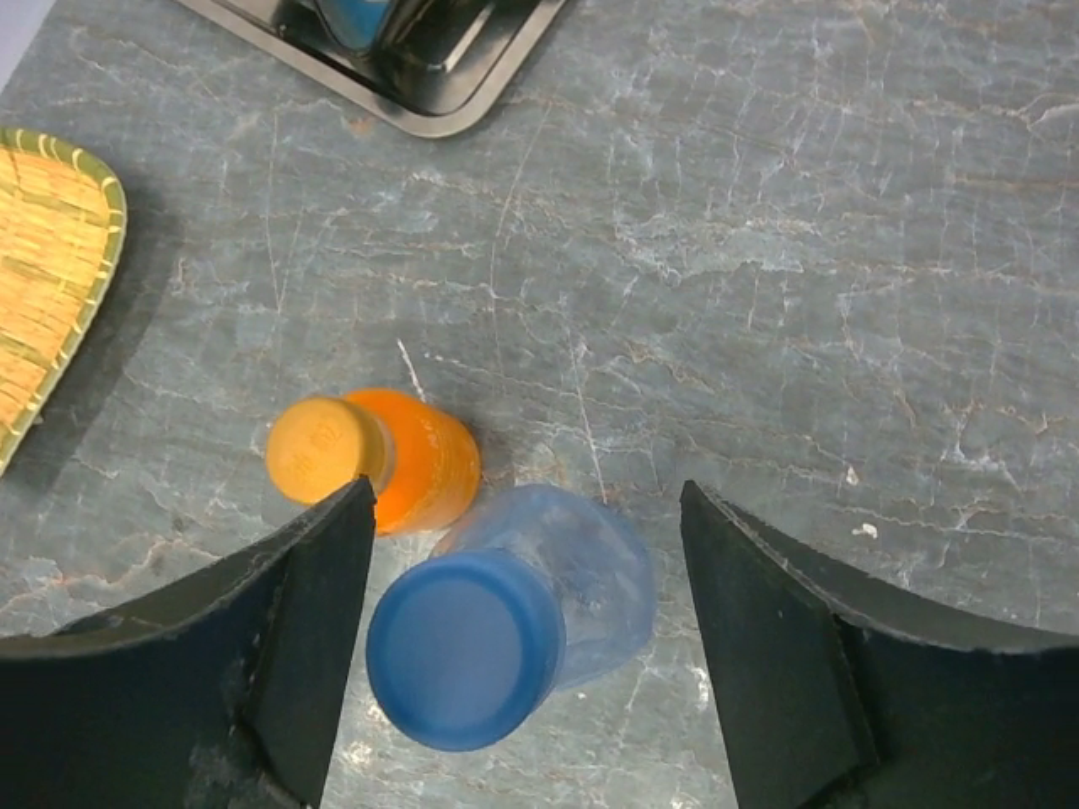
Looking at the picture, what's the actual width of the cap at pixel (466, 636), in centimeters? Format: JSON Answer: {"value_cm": 3.4}
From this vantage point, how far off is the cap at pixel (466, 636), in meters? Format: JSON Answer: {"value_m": 0.109}
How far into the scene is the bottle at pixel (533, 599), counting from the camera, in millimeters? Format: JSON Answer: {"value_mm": 112}
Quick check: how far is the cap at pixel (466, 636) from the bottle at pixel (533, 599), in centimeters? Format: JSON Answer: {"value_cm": 1.3}
